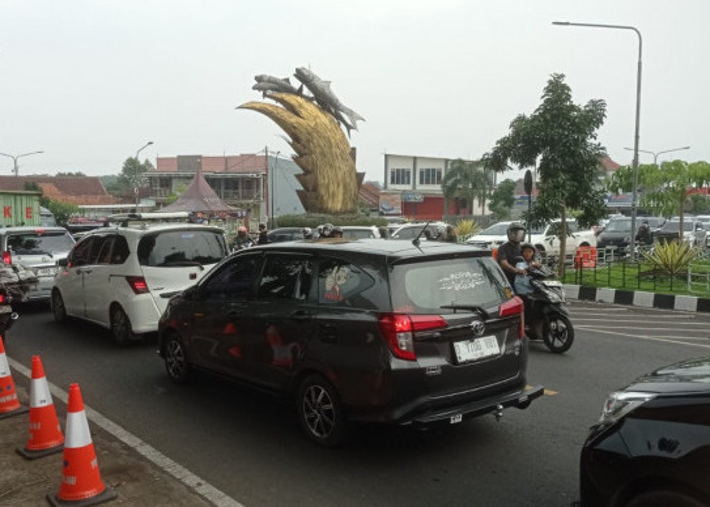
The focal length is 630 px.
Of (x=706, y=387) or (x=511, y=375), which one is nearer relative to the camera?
(x=706, y=387)

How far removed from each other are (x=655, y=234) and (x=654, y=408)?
26460 mm

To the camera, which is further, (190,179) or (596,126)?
(190,179)

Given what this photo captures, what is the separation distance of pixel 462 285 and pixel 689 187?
18.2 m

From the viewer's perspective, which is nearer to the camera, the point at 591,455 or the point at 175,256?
the point at 591,455

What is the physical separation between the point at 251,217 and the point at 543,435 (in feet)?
161

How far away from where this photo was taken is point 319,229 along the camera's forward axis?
38.0 ft

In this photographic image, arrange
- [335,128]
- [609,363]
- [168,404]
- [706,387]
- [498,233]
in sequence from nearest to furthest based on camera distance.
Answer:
[706,387] < [168,404] < [609,363] < [498,233] < [335,128]

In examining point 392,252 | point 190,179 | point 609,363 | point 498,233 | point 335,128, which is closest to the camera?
point 392,252

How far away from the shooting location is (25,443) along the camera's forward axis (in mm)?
5082

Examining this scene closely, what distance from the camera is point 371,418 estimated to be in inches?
177

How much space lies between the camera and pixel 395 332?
4381mm

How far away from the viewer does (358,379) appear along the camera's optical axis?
451 centimetres

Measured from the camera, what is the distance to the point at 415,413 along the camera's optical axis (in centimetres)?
440

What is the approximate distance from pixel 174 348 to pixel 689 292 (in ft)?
36.8

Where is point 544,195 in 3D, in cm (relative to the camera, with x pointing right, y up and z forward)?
(468, 144, 1587)

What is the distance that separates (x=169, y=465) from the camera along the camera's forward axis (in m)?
4.69

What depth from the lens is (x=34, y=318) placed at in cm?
1112

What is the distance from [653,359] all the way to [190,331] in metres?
5.77

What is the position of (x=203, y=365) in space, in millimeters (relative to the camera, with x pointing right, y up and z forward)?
(-1508, -1109, 6204)

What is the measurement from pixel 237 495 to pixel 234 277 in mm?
2254

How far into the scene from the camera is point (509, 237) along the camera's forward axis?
921 cm

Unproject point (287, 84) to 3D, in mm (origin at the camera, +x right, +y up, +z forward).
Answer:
(-3843, 9532, 35312)
